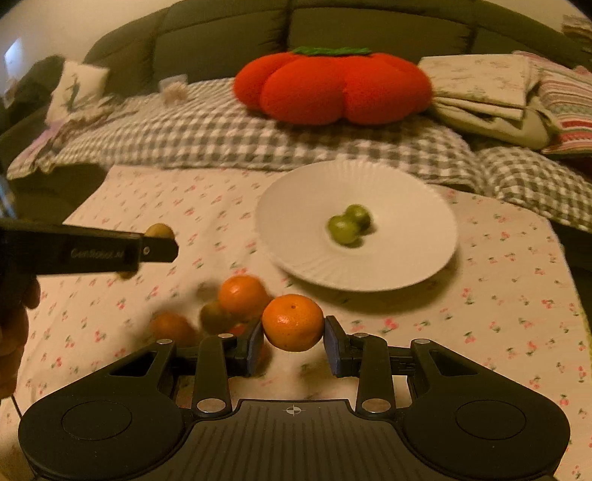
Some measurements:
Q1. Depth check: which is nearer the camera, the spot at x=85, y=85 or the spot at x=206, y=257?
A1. spot at x=206, y=257

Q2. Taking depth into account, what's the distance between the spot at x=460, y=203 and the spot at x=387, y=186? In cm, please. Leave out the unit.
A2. 10.4

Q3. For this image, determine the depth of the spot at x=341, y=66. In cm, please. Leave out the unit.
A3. 35.9

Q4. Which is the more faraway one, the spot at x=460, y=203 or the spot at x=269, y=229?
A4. spot at x=460, y=203

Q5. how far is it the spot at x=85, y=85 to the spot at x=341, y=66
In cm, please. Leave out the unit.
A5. 118.4

